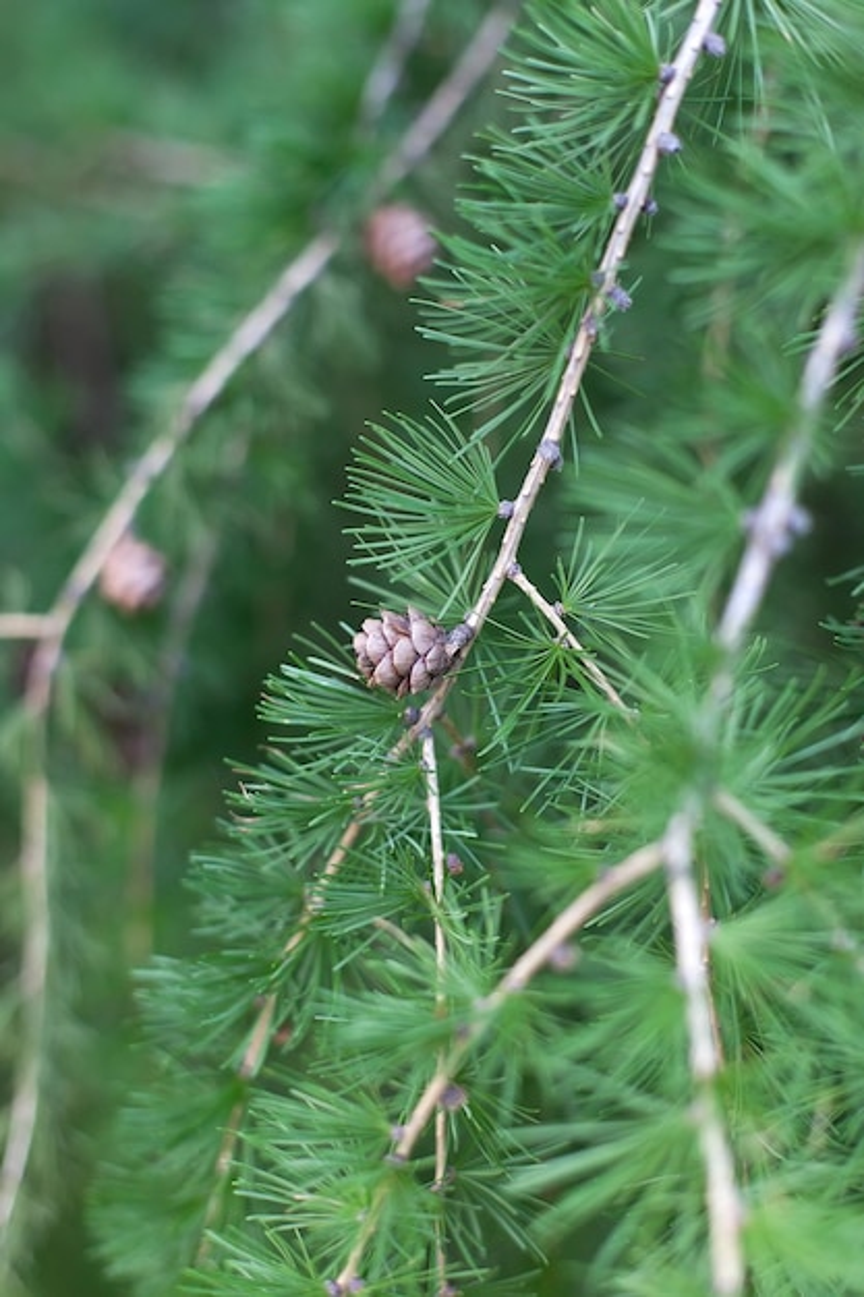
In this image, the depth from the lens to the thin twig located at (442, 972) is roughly 41.5 cm.
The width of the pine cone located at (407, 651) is 1.8 cm.
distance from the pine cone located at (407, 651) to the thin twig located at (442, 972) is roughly 7.9 cm
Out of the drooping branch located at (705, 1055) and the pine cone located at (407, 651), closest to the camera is the drooping branch.
